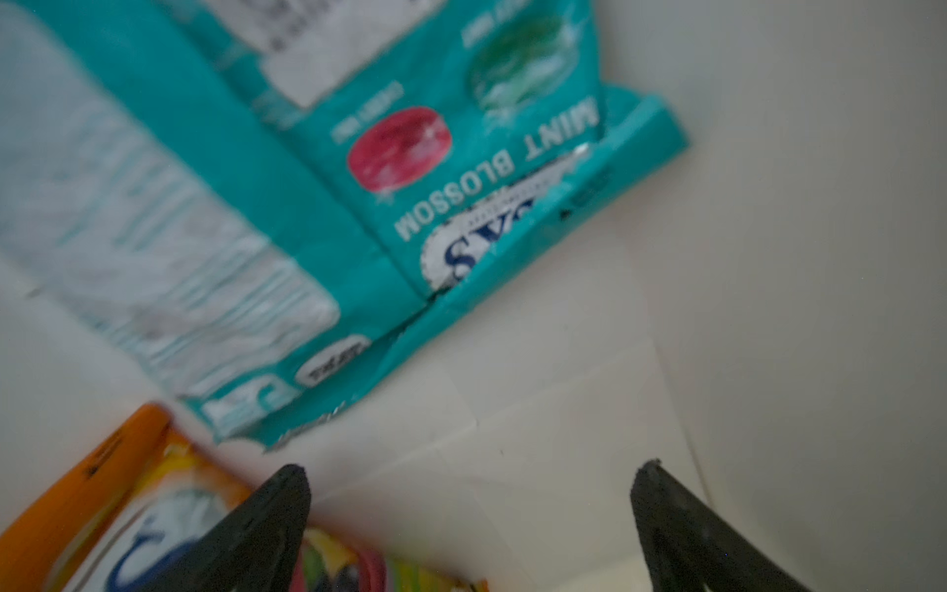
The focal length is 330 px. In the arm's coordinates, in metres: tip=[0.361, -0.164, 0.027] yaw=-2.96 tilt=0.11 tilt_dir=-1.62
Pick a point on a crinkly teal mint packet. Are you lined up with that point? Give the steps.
Crinkly teal mint packet: pixel (461, 168)
Going straight down, the gripper lands at: (465, 439)
Error right in the picture ≈ 0.000 m
Error up in the picture ≈ 0.080 m
Picture right, in the arm's axes = (cos(yaw), sin(yaw)) = (cos(-2.96), sin(-2.96)) = (-0.984, -0.181)
Picture up, in the arm's axes = (-sin(yaw), cos(yaw)) = (0.181, -0.984)
Move = error right × picture right + error up × picture up = 0.000 × (-0.984, -0.181) + 0.080 × (0.181, -0.984) = (0.014, -0.079) m
Goal = tip + move = (0.361, -0.164) + (0.014, -0.079) = (0.375, -0.243) m
Distance to move = √(0.014² + (-0.079)²) = 0.080 m
Lined up (within 0.02 m)? 0.080 ≥ 0.02, so no
